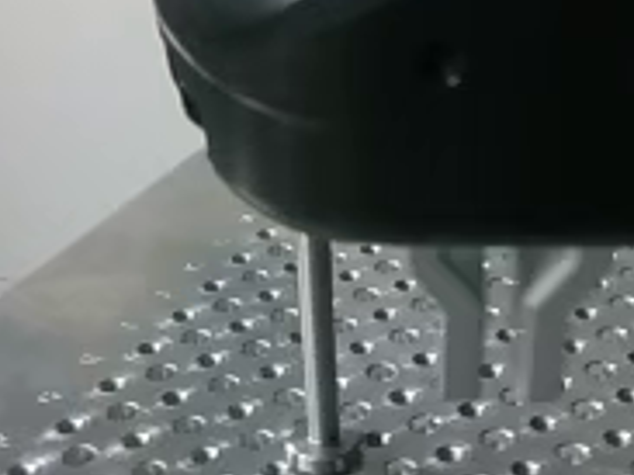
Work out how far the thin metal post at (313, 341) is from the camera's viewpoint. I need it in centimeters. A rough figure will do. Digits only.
25
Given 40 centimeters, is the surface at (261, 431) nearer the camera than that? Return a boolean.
True
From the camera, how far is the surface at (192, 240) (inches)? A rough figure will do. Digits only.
15
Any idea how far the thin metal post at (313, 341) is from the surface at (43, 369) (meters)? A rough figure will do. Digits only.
0.10
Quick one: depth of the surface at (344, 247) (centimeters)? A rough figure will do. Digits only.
37
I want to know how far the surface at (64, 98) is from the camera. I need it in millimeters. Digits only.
1525
